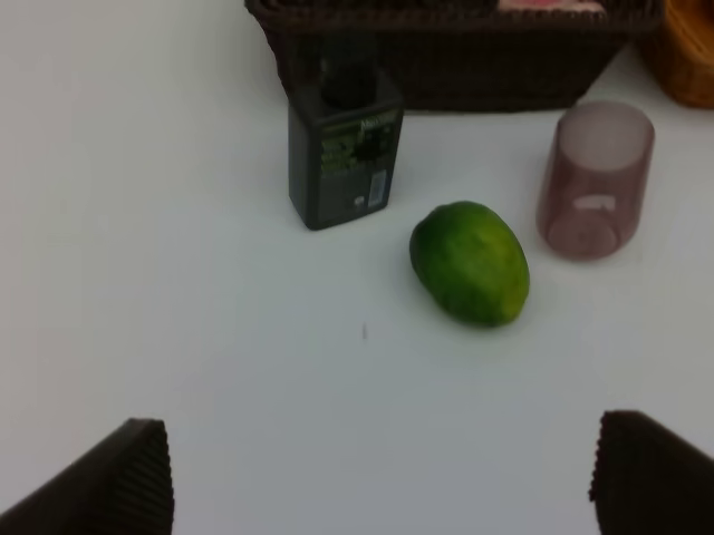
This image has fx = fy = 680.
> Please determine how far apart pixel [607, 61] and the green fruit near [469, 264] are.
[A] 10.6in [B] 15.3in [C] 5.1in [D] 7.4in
D
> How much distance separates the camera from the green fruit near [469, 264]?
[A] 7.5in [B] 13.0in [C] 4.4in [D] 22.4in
B
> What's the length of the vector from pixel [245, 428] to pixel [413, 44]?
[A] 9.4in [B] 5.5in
A
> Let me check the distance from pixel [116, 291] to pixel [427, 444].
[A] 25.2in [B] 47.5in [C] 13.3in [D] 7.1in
D
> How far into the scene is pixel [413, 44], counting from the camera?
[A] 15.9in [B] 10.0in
A
